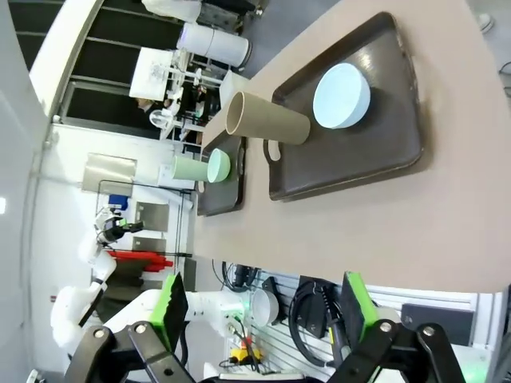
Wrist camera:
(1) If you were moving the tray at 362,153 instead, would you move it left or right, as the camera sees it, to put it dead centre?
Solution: left
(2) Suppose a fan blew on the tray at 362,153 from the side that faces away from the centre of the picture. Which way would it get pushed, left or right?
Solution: left
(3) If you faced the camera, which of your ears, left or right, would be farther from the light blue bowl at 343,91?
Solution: right
